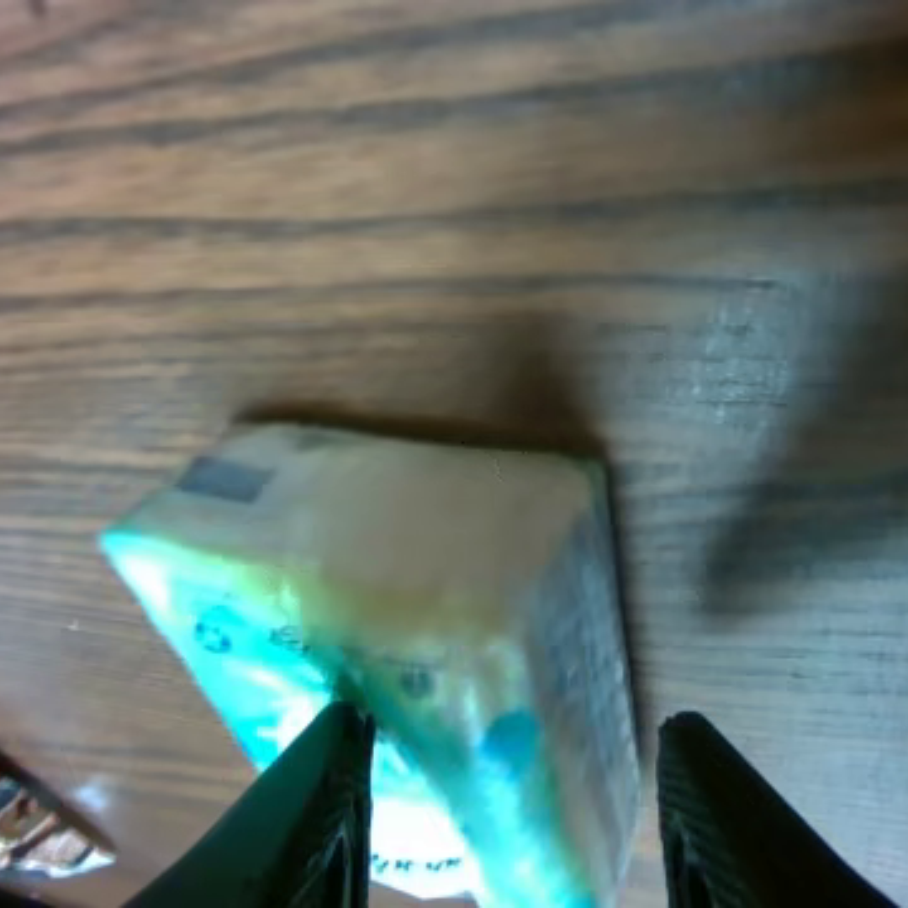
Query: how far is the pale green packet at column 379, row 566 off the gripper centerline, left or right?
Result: Left 1.5 centimetres
